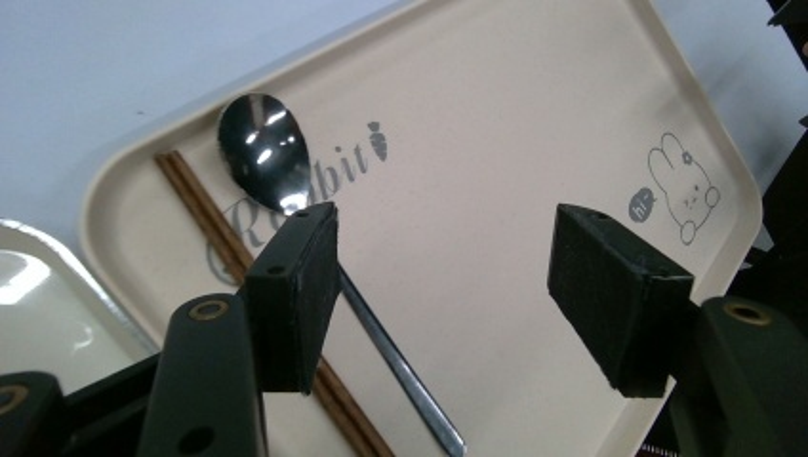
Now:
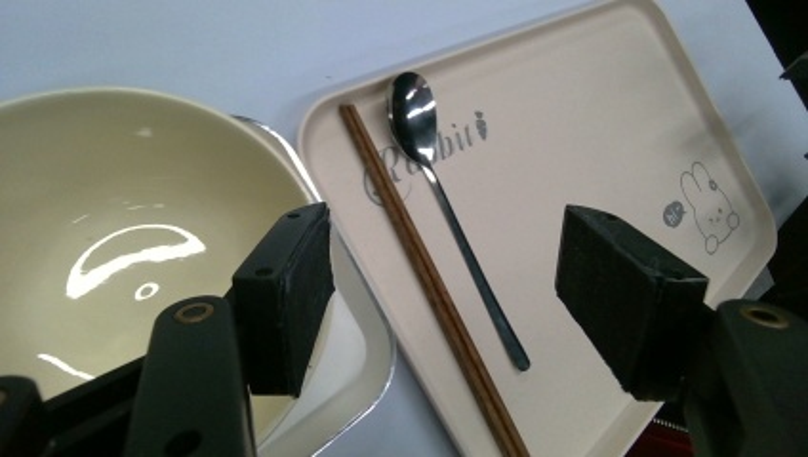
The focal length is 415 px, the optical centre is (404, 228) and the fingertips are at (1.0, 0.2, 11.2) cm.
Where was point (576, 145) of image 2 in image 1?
[514, 141]
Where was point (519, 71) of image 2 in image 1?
[427, 55]
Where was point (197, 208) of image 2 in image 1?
out of view
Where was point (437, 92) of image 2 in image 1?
[304, 109]
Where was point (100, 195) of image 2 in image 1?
out of view
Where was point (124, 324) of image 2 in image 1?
out of view
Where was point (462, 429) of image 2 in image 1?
out of view
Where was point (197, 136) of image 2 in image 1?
out of view
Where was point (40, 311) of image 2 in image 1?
out of view
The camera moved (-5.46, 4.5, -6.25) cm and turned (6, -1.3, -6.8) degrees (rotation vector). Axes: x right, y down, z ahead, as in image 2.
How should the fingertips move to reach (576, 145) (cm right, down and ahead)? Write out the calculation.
In image 1: (514, 141)
Lens distortion: small
Without the rotation = (514, 141) rotated by (-6, 1.3, 6.8) degrees = (529, 199)
Disparity in y = 199 − 145 = 54 px
Pixels from centre = 199 − 228 = -29 px
Depth = (focal length × move down − pixels from centre × move ahead) ÷ disparity = (415 × 4.5 − (-29) × (-6.25)) ÷ 54 = (1867.5 − 181.25) ÷ 54 = 1686.25 ÷ 54 = 31.2 cm
Right of the camera = (x − centre x) × depth ÷ focal length = (576 − 404) × 31.2 ÷ 415 = 12.9 cm
Down from the camera = (y − centre y) × depth ÷ focal length = (145 − 228) × 31.2 ÷ 415 = -6.2 cm
Offset = (right, down, depth) − fingertips = (12.9, -6.2, 31.2) − (1.0, 0.2, 11.2) = (11.9, -6.4, 20.0) cm
Is that point where the fingertips would close? no
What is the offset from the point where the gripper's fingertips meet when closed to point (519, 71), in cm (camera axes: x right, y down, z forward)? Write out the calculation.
In image 1: (427, 55)
Lens distortion: small
Without the rotation = (427, 55) rotated by (-6, 1.3, 6.8) degrees = (453, 108)
Disparity in x = 453 − 519 = -66 px
Pixels from centre = 453 − 404 = 49 px
Depth = (focal length × move right − pixels from centre × move ahead) ÷ disparity = (415 × (-5.46) − 49 × (-6.25)) ÷ (-66) = (-2265.9 − (-306.25)) ÷ (-66) = -1959.65 ÷ (-66) = 29.7 cm
Right of the camera = (x − centre x) × depth ÷ focal length = (519 − 404) × 29.7 ÷ 415 = 8.2 cm
Down from the camera = (y − centre y) × depth ÷ focal length = (71 − 228) × 29.7 ÷ 415 = -11.2 cm
Offset = (right, down, depth) − fingertips = (8.2, -11.2, 29.7) − (1.0, 0.2, 11.2) = (7.2, -11.4, 18.5) cm
Is that point where the fingertips would close? no
